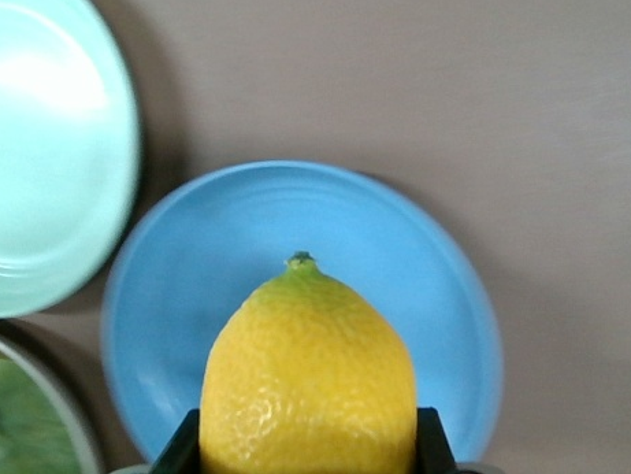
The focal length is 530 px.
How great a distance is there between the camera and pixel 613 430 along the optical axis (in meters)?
0.247

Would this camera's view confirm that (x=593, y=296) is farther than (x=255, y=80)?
No

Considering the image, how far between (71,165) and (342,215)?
0.497ft

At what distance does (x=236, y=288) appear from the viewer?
27.8cm

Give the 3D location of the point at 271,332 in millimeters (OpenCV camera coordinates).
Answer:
(-11, 24, 135)

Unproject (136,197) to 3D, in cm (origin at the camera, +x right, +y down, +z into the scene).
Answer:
(-9.6, -2.1, 28.9)

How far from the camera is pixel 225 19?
26.2cm

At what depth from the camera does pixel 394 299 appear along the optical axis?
254mm

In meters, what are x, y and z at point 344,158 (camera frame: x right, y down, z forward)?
(0.014, -0.038, 0.258)

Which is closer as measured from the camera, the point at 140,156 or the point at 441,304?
the point at 441,304

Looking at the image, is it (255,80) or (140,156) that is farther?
(140,156)

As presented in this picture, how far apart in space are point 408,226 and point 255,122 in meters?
0.093

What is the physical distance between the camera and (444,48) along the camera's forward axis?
0.781ft

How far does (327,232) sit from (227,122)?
76 mm

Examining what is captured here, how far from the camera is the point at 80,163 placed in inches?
11.37

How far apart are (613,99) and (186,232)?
208 mm

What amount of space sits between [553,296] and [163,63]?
22.5 centimetres

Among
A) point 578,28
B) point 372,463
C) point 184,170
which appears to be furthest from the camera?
point 184,170

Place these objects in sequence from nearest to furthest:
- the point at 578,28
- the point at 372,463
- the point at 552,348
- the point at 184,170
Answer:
the point at 372,463 < the point at 578,28 < the point at 552,348 < the point at 184,170

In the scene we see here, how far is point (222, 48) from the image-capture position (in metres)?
0.265

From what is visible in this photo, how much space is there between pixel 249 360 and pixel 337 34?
0.174m

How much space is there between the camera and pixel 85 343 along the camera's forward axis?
12.46 inches

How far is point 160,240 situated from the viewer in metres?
0.267
